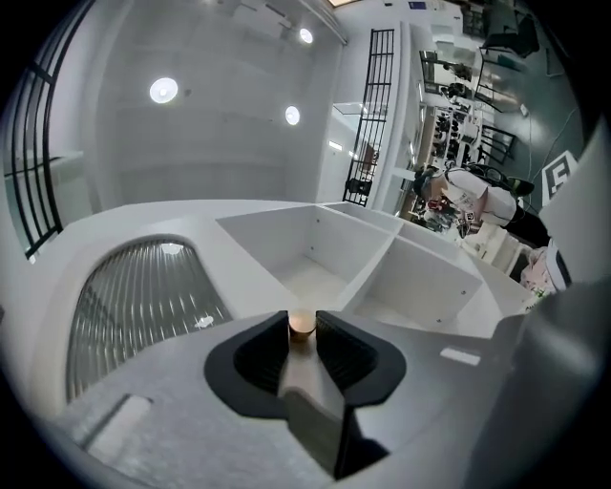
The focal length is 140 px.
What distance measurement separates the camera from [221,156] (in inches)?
134.92

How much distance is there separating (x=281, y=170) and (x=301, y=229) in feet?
16.973

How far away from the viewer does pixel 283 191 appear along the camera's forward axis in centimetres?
544.6

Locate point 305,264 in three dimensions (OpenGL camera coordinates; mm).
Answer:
(1, -89, -608)

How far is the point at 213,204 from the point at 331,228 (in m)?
1.265

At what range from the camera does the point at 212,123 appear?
2811mm

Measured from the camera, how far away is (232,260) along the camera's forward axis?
168mm

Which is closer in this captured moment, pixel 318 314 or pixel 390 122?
pixel 318 314

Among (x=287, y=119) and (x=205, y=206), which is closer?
(x=205, y=206)

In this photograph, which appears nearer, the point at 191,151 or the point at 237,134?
the point at 191,151

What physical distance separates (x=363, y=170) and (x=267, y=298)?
5196mm

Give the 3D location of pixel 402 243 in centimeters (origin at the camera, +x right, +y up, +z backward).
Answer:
(29.1, 0.0, -38.3)

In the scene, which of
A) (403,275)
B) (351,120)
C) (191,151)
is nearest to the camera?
(403,275)

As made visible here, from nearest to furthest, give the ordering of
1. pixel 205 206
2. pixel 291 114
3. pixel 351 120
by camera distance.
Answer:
1. pixel 205 206
2. pixel 291 114
3. pixel 351 120

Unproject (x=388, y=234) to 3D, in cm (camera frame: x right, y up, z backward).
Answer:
(25.4, 2.6, -40.4)

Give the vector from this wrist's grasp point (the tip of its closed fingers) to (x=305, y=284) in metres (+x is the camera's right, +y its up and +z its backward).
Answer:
(-0.003, -0.095, -0.399)

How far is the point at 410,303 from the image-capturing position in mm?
396

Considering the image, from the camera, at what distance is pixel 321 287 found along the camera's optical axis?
1.662 feet

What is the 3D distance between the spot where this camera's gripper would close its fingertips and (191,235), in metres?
0.214

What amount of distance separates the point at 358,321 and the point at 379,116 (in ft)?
17.695

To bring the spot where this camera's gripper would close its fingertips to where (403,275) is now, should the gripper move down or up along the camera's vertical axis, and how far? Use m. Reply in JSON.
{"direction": "down", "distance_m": 0.049}

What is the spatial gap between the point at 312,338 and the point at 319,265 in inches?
20.12

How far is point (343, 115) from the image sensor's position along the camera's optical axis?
4527mm

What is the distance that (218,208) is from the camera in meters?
1.152

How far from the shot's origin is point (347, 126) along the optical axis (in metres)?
4.867

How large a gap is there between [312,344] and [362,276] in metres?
0.132

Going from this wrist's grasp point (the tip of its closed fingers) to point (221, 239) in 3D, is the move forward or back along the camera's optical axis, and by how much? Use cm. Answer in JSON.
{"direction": "forward", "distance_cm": 9.4}
